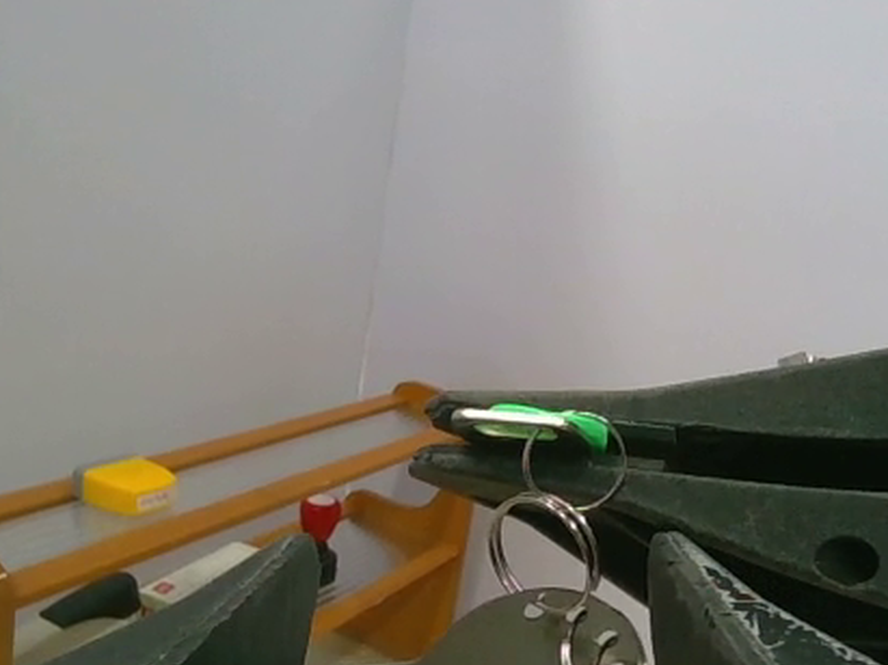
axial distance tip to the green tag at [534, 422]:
0.018 meters
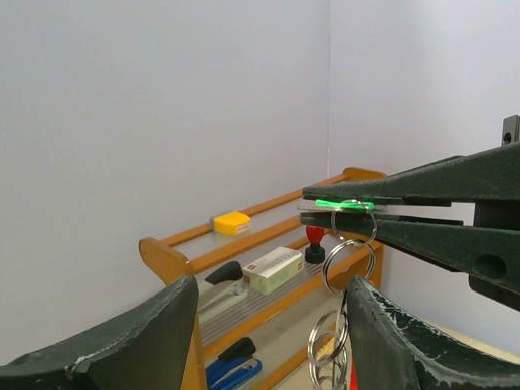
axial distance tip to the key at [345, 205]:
0.023 meters
